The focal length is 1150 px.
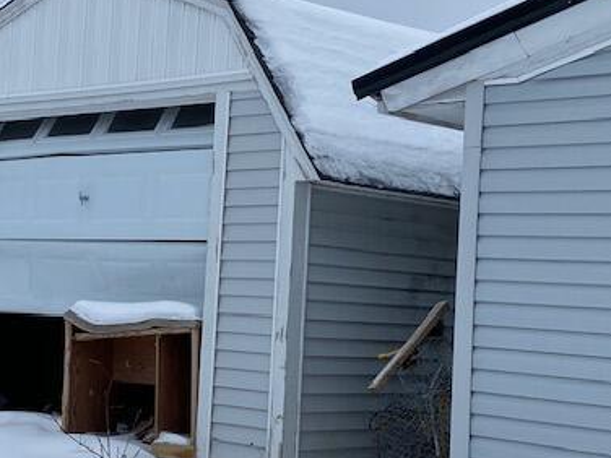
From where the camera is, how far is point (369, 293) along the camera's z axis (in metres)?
8.31

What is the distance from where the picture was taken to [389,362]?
7676mm

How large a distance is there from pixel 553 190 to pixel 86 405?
178 inches

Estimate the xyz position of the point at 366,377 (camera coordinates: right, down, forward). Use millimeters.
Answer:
(434, 1062, 8260)

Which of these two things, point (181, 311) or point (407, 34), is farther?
point (407, 34)

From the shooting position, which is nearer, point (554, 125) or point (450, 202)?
point (554, 125)

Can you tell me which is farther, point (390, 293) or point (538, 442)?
point (390, 293)

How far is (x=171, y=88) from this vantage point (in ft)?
27.9

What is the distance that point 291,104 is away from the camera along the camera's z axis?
7.81 metres

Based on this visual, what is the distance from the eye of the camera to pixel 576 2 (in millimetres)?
5885

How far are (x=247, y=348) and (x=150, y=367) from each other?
1499 millimetres

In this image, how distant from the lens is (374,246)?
836cm

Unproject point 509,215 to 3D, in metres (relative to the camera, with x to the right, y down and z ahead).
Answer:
(1.08, -0.07, 6.21)

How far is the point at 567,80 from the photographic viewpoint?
6.05 meters

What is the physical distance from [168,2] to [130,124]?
101cm

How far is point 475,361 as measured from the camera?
628cm

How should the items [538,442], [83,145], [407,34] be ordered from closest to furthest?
[538,442] → [83,145] → [407,34]

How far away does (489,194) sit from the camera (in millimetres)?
6279

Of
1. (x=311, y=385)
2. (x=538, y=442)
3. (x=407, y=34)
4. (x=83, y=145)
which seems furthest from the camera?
(x=407, y=34)

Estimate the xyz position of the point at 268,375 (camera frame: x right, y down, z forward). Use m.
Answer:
(-0.25, 0.99, 7.74)

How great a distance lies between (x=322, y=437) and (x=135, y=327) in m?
1.64

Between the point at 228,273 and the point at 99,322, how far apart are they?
1.27 meters

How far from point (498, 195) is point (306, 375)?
86.2 inches
